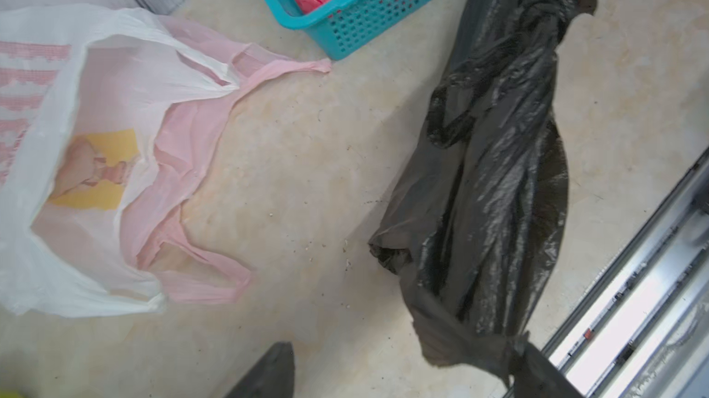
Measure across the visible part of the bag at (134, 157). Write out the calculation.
True span ≈ 28.0 cm
Edges: (134, 9), (134, 312)
Apparent span = 312 - 9 = 303 px
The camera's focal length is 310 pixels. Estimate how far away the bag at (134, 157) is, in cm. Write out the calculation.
Depth = focal length × true span / apparent span = 310 × 28.0 / 303 = 28.6 cm
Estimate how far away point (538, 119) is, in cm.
19.4
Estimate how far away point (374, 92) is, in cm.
39.3
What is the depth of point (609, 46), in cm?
36.4
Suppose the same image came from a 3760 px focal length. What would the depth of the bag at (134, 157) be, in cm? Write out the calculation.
Depth = focal length × true span / apparent span = 3760 × 28.0 / 303 = 347.5 cm
